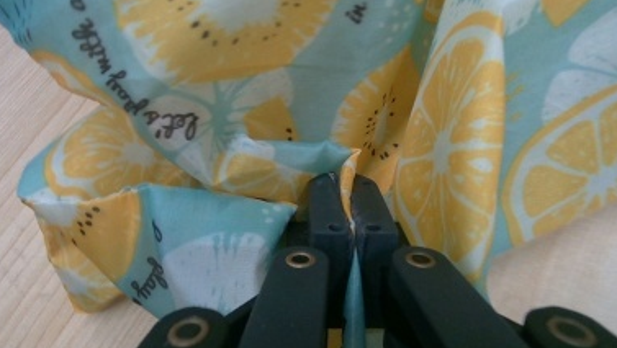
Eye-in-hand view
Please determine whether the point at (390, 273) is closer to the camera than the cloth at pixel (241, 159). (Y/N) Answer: Y
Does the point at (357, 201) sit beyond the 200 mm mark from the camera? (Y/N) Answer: N
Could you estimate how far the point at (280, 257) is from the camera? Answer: around 71 mm
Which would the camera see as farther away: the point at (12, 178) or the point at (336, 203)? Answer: the point at (12, 178)
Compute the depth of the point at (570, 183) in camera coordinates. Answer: around 117 mm
